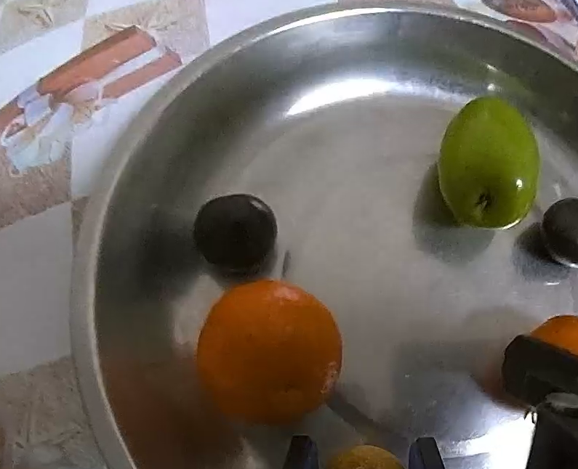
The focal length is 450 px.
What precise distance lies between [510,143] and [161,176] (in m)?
0.12

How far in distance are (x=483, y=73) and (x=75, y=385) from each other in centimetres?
20.5

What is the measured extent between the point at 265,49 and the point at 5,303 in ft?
0.45

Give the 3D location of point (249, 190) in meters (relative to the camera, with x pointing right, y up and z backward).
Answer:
(-0.015, 0.016, -0.164)

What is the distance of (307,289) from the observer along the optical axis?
0.493ft

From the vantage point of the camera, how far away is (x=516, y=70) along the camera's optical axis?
17.1cm

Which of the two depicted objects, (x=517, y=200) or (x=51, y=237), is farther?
(x=51, y=237)

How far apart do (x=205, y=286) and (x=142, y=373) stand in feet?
0.13

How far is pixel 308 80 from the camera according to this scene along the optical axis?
0.570 feet

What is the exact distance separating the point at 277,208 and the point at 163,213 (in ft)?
0.13

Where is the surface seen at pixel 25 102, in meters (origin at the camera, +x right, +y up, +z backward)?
(-0.134, 0.074, -0.193)

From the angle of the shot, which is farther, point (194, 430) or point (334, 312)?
point (334, 312)

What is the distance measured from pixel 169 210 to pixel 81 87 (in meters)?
0.10

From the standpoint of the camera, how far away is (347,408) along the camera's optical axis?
0.13m

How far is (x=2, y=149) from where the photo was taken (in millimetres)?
182

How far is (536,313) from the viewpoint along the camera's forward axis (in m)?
0.15

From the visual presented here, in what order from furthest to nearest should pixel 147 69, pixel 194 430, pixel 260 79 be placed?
pixel 147 69 > pixel 260 79 > pixel 194 430

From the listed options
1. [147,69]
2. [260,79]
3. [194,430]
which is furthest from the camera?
[147,69]

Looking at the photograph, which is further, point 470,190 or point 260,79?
point 260,79

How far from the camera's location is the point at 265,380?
0.11m

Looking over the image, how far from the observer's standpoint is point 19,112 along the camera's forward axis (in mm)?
190

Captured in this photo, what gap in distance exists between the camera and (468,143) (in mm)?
139

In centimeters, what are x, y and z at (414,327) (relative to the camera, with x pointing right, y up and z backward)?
(4.2, -3.1, -14.5)
